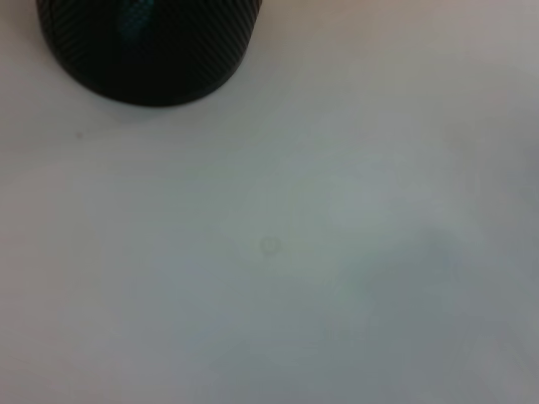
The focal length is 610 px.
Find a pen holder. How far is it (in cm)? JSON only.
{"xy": [151, 45], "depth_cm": 19.1}
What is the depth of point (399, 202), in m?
0.23
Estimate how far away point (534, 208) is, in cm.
24.1
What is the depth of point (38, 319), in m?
0.19
